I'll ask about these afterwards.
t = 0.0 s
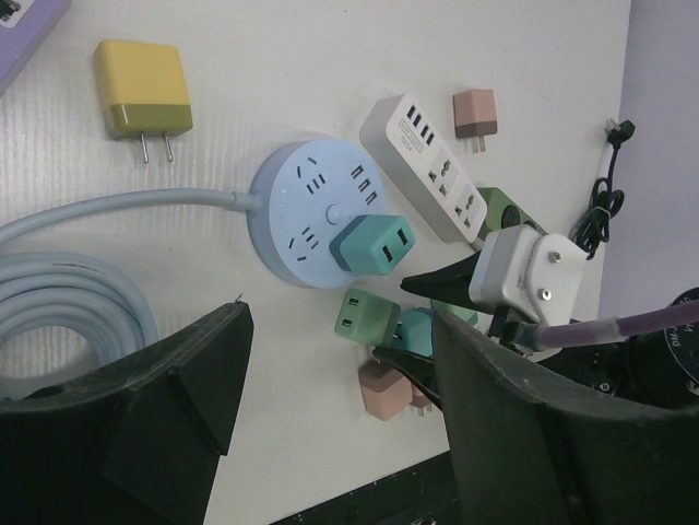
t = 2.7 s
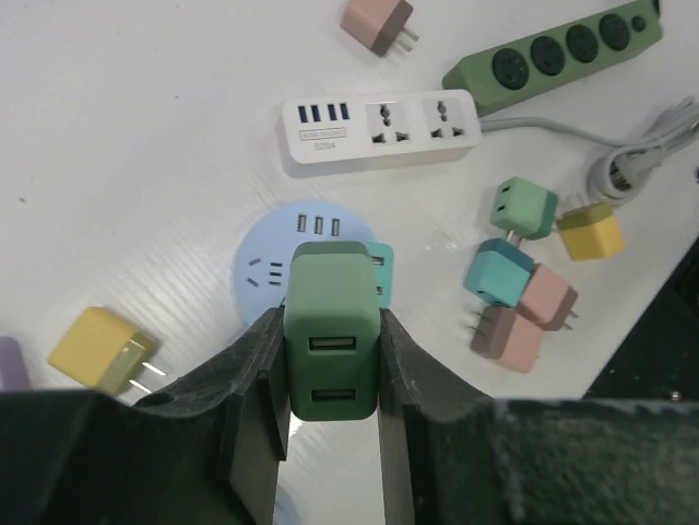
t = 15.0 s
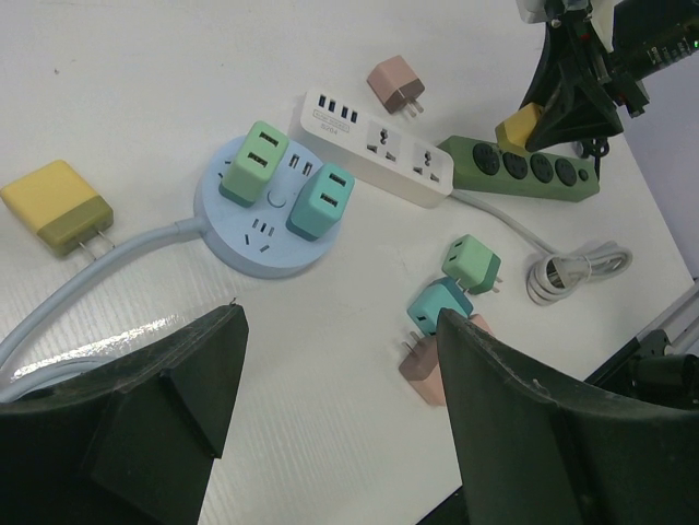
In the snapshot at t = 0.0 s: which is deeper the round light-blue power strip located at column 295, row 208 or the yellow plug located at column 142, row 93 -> round light-blue power strip
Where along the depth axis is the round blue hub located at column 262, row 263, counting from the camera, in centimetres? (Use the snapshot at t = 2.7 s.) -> 28.1
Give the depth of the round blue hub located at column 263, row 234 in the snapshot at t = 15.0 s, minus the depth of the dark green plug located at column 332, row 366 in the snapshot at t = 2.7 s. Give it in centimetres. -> 18.8
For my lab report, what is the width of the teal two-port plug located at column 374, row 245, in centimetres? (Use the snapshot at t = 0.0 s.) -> 5.3
